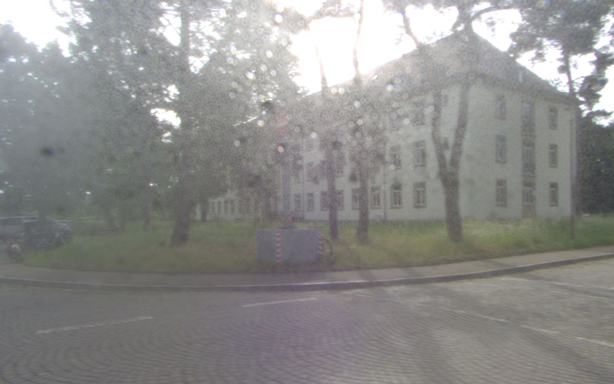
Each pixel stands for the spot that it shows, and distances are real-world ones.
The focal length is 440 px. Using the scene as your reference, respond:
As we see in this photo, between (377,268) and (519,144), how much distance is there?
104ft

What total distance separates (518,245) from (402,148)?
25.4 m

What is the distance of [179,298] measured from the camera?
850 cm

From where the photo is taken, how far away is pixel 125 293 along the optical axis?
31.2 ft

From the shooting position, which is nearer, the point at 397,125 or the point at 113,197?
the point at 397,125

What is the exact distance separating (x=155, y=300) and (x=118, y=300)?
0.75 metres

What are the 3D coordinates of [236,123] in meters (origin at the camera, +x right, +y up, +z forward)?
(-2.72, 2.51, 17.16)

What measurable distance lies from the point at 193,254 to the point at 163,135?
3.97 m

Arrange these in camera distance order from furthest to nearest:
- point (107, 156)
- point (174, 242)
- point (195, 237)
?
point (195, 237) > point (174, 242) > point (107, 156)

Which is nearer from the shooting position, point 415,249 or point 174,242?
point 415,249

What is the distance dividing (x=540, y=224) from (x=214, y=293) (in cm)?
1672

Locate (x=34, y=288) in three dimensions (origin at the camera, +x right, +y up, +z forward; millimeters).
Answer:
(-6308, -2157, 10246)

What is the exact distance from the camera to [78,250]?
51.1 feet

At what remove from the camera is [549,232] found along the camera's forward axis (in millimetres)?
17750

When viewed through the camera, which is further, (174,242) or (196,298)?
(174,242)

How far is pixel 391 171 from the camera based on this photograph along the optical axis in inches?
1644

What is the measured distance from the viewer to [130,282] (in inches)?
416

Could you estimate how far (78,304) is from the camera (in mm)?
8032

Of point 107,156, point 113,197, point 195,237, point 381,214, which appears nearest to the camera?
point 107,156

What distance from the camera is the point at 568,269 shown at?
12.1 m

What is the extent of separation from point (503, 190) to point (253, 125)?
25.2 meters

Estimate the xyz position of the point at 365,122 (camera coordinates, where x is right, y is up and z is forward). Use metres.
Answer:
(2.01, 2.29, 15.19)

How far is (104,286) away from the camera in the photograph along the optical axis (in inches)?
405
